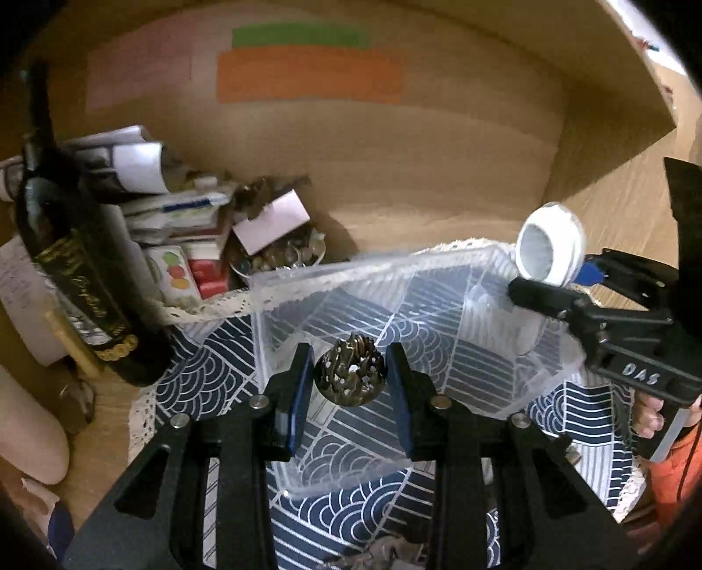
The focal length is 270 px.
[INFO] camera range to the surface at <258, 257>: 10.2 inches.
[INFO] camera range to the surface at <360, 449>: 6.8 inches.
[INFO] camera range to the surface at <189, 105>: 7.9 inches.
